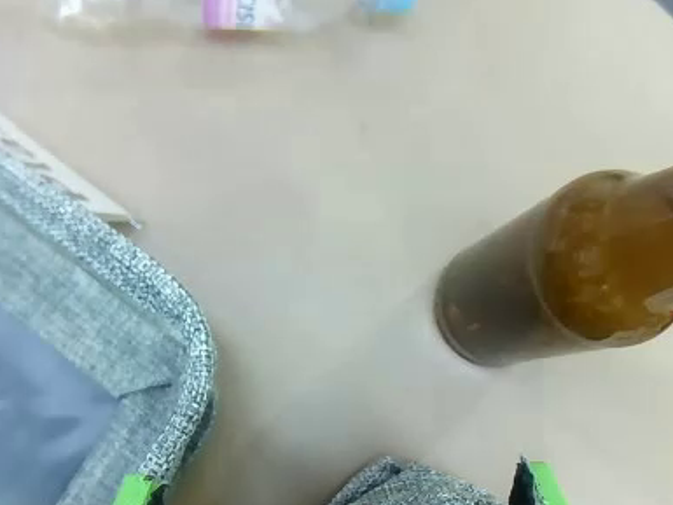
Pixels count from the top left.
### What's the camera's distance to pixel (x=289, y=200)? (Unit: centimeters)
About 27.6 centimeters.

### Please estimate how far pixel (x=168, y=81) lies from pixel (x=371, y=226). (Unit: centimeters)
About 11.4 centimeters.

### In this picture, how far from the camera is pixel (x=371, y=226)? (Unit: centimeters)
About 28.0 centimeters.

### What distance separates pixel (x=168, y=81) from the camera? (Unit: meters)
About 0.279 meters.

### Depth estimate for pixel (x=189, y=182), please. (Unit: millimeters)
About 270 millimeters.

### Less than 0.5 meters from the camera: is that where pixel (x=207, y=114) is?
Yes.

